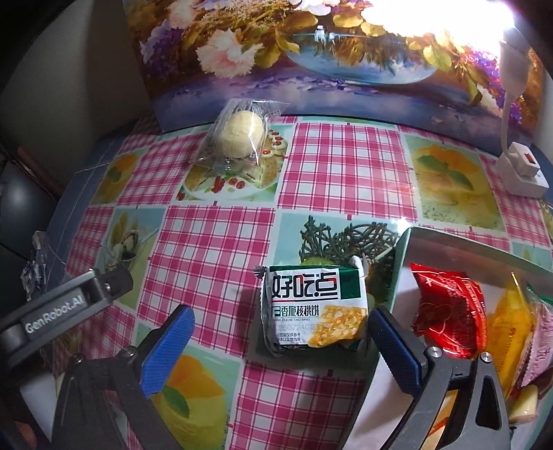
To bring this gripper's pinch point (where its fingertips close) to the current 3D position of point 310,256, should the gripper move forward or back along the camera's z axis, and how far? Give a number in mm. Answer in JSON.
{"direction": "forward", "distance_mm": 32}

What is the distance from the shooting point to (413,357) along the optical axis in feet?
0.203

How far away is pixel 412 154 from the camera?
0.585 ft

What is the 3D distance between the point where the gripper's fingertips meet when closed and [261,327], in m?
0.033

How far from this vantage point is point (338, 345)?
0.116 m

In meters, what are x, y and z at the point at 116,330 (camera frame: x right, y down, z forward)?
(-0.178, 0.094, 0.166)

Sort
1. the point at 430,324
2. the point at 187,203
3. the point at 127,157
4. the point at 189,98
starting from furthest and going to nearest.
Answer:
the point at 127,157 > the point at 189,98 > the point at 187,203 > the point at 430,324

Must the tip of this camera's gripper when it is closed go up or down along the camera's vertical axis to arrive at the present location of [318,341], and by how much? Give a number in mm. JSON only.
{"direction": "down", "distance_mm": 20}

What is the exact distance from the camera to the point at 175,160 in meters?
0.245

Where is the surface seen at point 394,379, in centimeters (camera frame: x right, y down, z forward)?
(8.0, 9.5, 11.0)

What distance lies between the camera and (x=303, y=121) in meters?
0.223

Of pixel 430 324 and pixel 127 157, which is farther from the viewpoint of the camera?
pixel 127 157

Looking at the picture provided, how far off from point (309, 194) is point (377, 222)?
6.2cm

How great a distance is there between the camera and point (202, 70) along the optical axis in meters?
0.193

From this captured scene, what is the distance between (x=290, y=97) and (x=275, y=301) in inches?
8.92

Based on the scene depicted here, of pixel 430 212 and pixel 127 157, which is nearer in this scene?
pixel 430 212

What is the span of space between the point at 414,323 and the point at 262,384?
11.4 centimetres

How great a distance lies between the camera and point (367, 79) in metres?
0.167

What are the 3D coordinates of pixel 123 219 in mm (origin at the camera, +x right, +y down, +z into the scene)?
(-208, -33, 225)

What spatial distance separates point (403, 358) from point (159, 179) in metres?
0.299

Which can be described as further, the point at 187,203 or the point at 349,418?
the point at 187,203

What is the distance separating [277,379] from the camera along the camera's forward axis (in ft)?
0.423

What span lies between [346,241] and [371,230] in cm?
2.4

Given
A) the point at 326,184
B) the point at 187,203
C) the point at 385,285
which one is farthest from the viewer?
the point at 187,203

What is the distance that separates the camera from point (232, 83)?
0.677 feet

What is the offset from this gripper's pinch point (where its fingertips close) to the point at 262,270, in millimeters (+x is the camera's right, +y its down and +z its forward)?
(-12, -19, 11)

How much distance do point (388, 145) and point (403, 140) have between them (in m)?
0.026
